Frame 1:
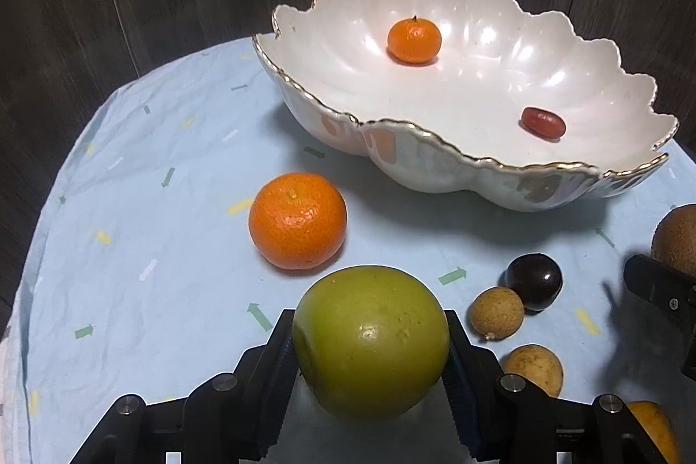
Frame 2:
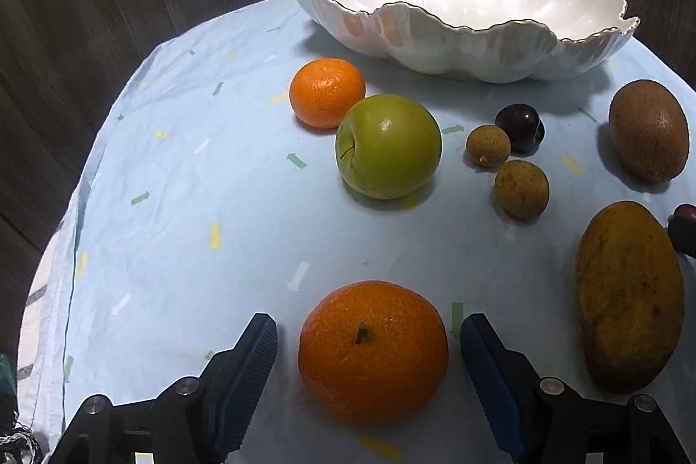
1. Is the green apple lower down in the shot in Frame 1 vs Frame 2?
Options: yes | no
yes
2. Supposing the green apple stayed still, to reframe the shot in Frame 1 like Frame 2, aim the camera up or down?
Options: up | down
down
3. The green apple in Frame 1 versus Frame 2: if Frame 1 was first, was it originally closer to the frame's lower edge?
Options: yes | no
yes
